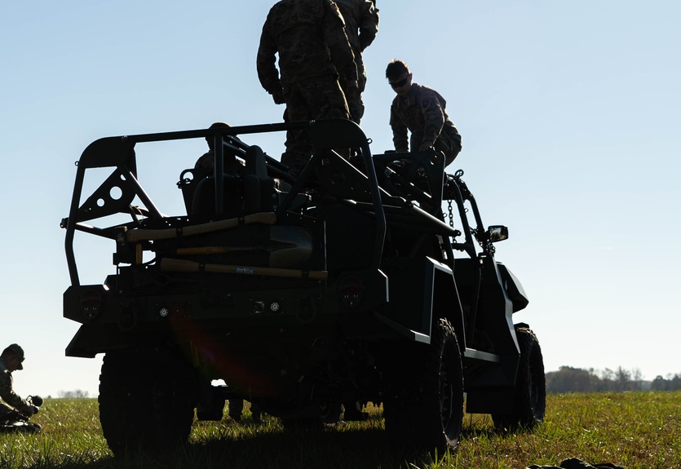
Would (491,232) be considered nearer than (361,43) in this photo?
Yes

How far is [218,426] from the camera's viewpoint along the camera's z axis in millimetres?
8838

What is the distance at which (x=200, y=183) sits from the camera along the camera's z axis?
6191 mm

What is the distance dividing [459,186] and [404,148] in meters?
3.70

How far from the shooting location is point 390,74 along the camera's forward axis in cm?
1163

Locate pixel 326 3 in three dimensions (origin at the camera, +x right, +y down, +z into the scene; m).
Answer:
(-0.14, -2.29, 9.46)

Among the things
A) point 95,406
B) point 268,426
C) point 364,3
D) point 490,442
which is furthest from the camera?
point 95,406

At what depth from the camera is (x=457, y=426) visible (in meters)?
6.31

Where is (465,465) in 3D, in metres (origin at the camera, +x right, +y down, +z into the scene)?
(0.74, 1.36, 5.68)

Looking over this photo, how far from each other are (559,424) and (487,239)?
1848mm

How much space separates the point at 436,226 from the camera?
21.7ft

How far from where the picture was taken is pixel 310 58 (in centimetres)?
947

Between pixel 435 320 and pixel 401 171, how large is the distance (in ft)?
5.36

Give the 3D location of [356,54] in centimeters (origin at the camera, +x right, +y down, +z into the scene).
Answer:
(18, -195, 1036)

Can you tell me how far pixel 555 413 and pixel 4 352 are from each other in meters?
6.14

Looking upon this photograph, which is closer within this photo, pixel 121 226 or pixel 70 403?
pixel 121 226

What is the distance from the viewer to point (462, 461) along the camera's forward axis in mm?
5911

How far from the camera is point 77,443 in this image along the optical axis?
7189mm

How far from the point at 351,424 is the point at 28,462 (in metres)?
3.52

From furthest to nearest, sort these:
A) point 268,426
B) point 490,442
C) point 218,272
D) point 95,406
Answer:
point 95,406, point 268,426, point 490,442, point 218,272

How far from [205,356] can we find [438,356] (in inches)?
57.6

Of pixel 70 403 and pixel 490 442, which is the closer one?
pixel 490 442

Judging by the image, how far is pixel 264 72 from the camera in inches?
391
